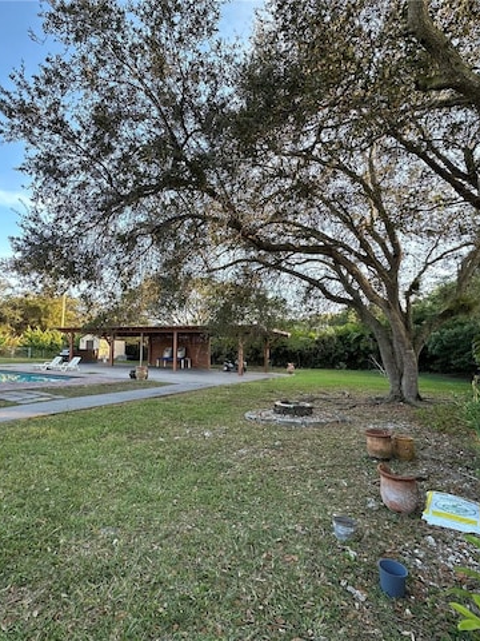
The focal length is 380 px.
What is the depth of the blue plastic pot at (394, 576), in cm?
246.9
